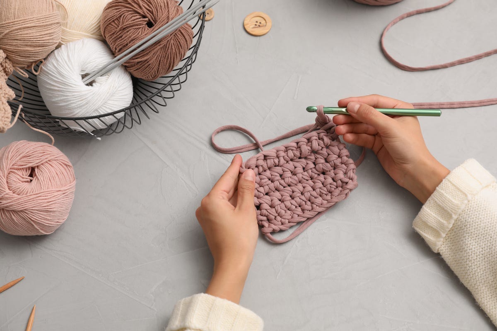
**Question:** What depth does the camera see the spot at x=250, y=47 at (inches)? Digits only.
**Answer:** 26.9

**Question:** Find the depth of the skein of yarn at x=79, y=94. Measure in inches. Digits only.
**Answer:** 21.6

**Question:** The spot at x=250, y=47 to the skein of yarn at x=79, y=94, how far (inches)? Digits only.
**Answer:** 9.4

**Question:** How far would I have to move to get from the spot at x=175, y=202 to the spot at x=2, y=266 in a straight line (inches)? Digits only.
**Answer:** 8.1

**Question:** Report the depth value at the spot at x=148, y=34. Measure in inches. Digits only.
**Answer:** 21.9

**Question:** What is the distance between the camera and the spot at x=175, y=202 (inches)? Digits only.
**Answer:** 24.2

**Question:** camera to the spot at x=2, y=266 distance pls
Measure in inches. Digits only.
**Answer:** 23.2

